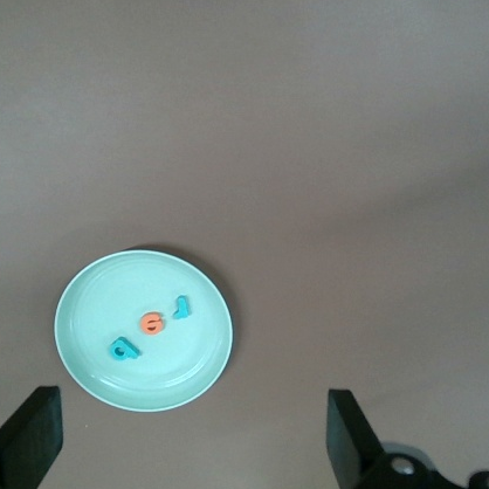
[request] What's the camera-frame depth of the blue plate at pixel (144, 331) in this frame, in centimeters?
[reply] 52.3 cm
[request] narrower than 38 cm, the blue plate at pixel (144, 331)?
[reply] Yes
